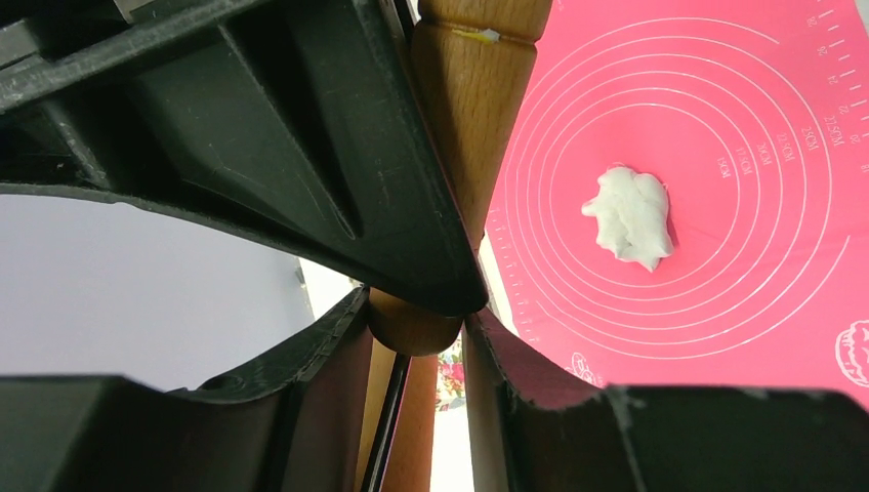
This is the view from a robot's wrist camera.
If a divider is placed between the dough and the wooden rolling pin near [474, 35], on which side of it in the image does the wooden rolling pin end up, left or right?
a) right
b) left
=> b)
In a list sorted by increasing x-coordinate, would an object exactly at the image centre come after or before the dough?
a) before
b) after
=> a)
